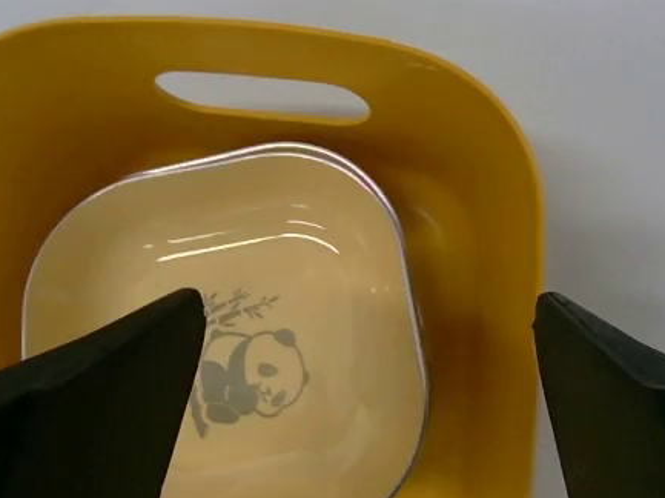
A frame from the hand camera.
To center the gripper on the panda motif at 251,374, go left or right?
left
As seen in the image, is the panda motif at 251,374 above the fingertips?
no
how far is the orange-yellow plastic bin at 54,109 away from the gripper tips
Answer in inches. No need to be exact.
6 inches
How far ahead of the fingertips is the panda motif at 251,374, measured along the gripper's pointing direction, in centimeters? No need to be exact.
3 centimeters
